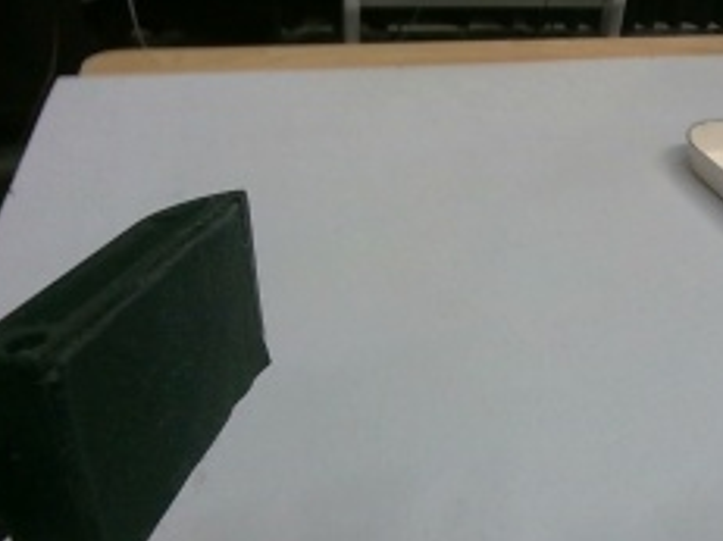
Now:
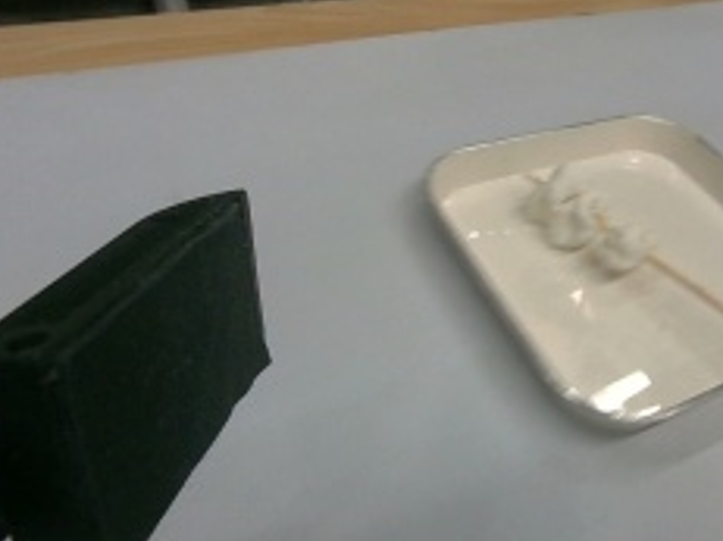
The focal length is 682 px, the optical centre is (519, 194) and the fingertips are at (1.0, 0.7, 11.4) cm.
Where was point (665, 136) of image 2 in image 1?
out of view
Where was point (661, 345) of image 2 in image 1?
out of view
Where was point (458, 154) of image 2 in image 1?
[707, 125]
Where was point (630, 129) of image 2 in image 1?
out of view
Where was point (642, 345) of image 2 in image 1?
out of view
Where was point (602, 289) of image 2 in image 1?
out of view
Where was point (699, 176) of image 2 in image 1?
out of view
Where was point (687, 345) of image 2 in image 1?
out of view
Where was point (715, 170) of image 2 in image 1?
out of view
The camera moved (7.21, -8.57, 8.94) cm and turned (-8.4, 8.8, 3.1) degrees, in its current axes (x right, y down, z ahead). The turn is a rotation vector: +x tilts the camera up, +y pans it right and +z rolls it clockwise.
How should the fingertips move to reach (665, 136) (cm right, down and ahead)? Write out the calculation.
Match in image 1: out of view, so can't triangulate
Estimated depth ~ 35.7 cm
Right of the camera = (x - centre x) * depth / focal length = (665 - 519) * 35.7 / 682 = 7.6 cm
Down from the camera = (y - centre y) * depth / focal length = (136 - 194) * 35.7 / 682 = -3.0 cm
From the fingertips = (right, down, depth) - fingertips = (7.6, -3.0, 35.7) - (1.0, 0.7, 11.4) = (6.6, -3.7, 24.3) cm
Would the fingertips close on that exact spot? no
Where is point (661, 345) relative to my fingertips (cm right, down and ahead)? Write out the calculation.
Match in image 1: out of view, so can't triangulate
Estimated depth ~ 26.1 cm
Right of the camera = (x - centre x) * depth / focal length = (661 - 519) * 26.1 / 682 = 5.4 cm
Down from the camera = (y - centre y) * depth / focal length = (345 - 194) * 26.1 / 682 = 5.8 cm
From the fingertips = (right, down, depth) - fingertips = (5.4, 5.8, 26.1) - (1.0, 0.7, 11.4) = (4.4, 5.1, 14.7) cm
Would the fingertips close on that exact spot? no
